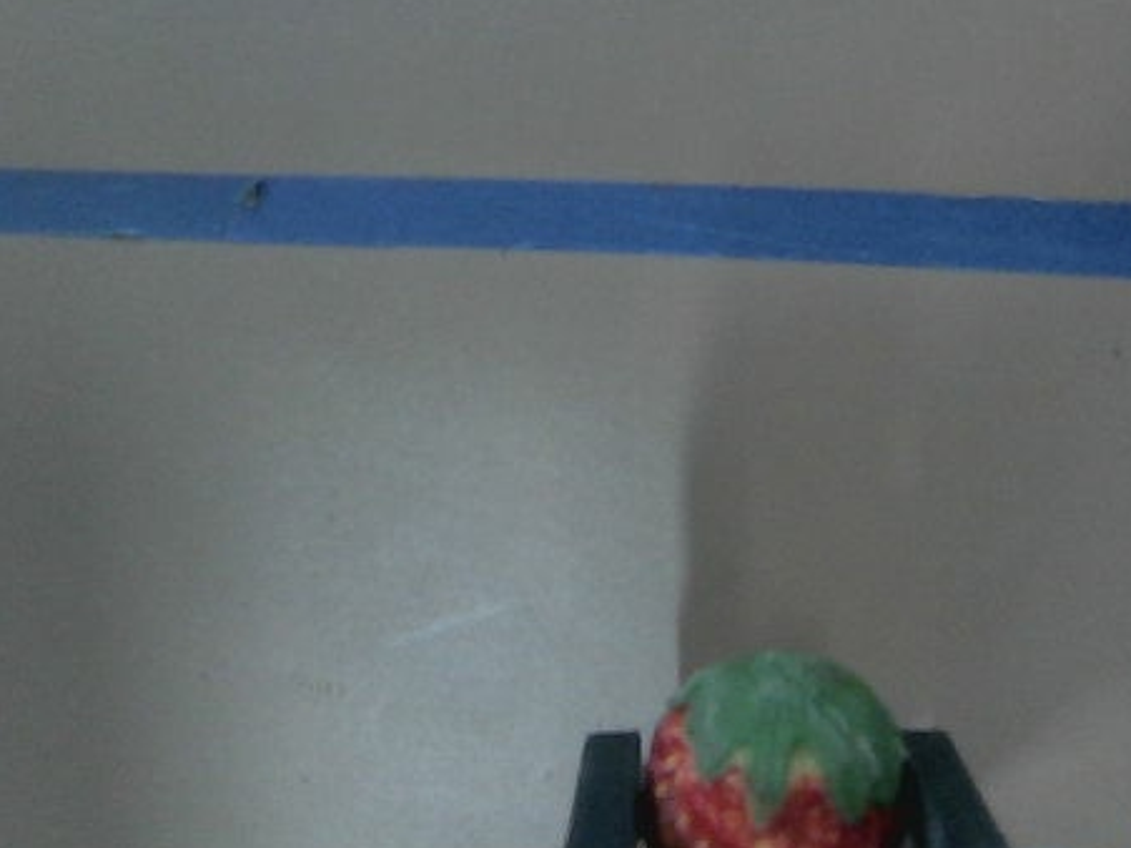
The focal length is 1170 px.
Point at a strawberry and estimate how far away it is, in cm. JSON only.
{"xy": [778, 756], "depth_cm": 13.5}
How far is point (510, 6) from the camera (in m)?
0.16
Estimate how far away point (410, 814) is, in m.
0.18
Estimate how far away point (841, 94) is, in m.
0.16
